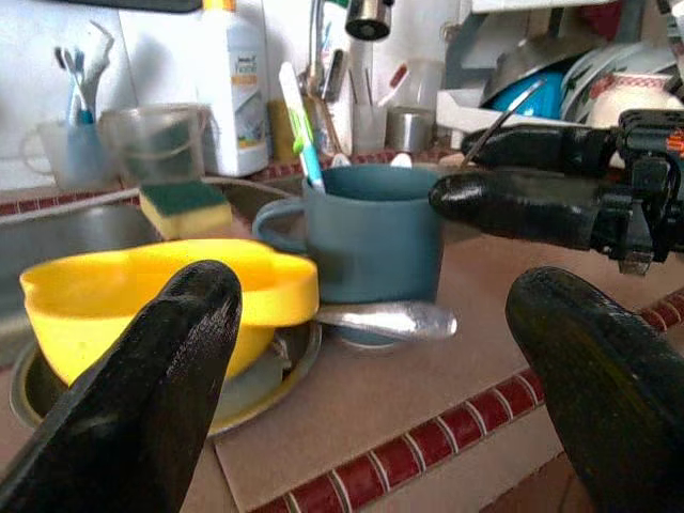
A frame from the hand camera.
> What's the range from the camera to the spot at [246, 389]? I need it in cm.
19.1 cm.
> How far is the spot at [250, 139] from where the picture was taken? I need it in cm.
57.7 cm.
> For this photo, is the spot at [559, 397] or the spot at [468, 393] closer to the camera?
The spot at [559, 397].
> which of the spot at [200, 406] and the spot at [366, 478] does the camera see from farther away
The spot at [366, 478].
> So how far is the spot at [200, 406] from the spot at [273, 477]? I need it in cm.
12.3 cm.
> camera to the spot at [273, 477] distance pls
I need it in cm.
18.0 cm.
